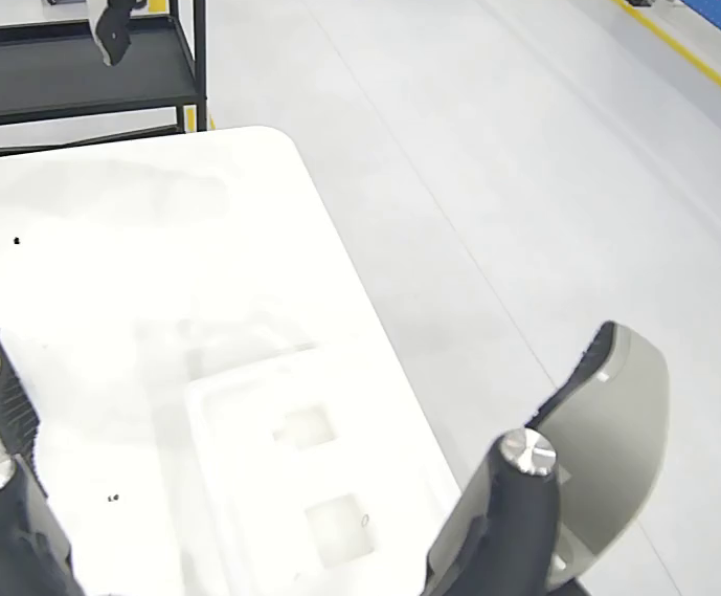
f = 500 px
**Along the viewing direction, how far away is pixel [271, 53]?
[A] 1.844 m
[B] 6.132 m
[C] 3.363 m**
A

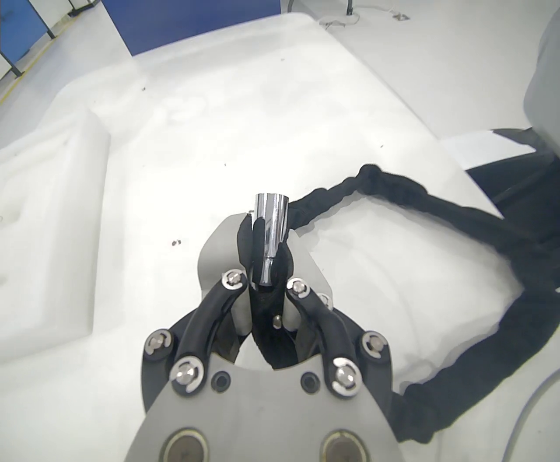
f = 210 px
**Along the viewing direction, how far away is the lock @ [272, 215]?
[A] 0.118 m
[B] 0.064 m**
A

